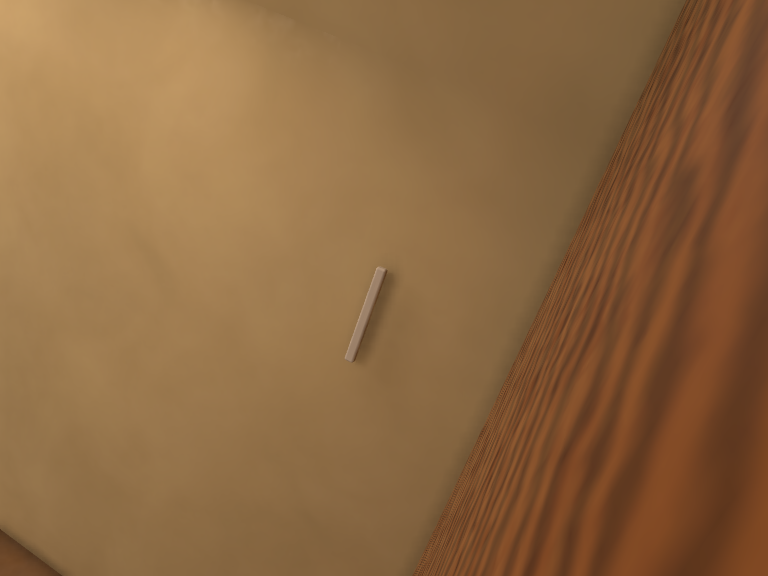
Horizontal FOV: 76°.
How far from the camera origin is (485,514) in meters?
0.344

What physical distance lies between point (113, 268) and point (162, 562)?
0.797m

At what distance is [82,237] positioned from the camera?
1.209 meters

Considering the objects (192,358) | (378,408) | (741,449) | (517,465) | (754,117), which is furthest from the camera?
(192,358)

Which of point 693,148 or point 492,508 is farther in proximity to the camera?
point 492,508

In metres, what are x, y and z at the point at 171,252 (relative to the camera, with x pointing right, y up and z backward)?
(-0.482, 0.081, -1.125)

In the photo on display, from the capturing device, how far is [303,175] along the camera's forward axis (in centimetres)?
97.8

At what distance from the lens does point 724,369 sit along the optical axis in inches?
3.85

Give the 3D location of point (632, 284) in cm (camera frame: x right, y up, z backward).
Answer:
(10.7, 0.2, -21.4)

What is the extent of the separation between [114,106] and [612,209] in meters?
1.100

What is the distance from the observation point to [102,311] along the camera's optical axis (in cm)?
123.2

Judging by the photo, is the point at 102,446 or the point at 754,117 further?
the point at 102,446

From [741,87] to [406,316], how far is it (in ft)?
2.599

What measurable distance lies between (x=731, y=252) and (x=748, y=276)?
0.059ft

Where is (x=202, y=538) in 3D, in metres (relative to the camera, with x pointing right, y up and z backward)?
(-0.462, -0.637, -1.261)

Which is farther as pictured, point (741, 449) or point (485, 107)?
point (485, 107)

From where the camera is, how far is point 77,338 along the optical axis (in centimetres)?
128.0

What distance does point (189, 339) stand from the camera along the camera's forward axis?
1154 mm

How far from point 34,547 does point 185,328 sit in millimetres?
993

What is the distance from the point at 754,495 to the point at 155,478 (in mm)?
1443

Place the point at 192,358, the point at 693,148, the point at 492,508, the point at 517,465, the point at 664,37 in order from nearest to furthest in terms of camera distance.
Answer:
1. the point at 693,148
2. the point at 517,465
3. the point at 492,508
4. the point at 664,37
5. the point at 192,358

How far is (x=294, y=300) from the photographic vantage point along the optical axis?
1.038 meters

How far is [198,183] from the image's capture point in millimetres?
1065
